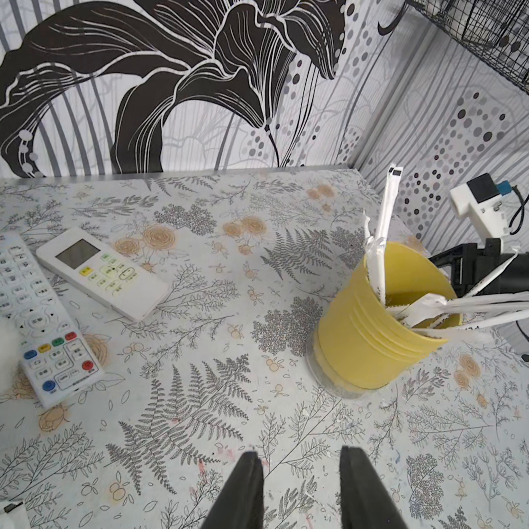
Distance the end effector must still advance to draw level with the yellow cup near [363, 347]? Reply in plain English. Along the gripper's pointing direction, the yellow cup near [363, 347] lies ahead of the fingertips by 19.8 centimetres.
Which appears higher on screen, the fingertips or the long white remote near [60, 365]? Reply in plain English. In the camera image, the long white remote near [60, 365] appears higher than the fingertips.
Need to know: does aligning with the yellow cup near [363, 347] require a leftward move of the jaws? no
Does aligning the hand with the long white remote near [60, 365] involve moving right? no
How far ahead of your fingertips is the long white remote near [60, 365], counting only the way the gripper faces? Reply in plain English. The approach depth from the fingertips to the long white remote near [60, 365] is about 15.9 centimetres.
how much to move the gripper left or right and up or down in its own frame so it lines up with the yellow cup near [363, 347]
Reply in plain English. The alignment correction needed for the yellow cup near [363, 347] in the gripper frame is 6.6 centimetres to the right and 11.3 centimetres down.
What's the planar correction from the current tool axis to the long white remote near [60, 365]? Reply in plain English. To center the long white remote near [60, 365] on the tool axis, the gripper moves 21.0 centimetres to the left and 10.2 centimetres down.
